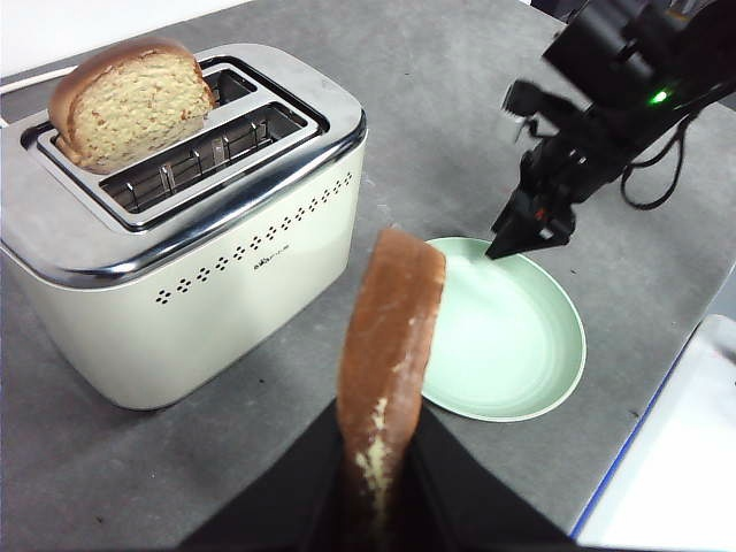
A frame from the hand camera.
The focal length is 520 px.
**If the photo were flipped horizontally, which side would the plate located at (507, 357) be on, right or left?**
left

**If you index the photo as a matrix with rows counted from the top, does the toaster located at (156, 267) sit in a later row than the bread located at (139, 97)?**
yes

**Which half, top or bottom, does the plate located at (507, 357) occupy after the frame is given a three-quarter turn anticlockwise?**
bottom

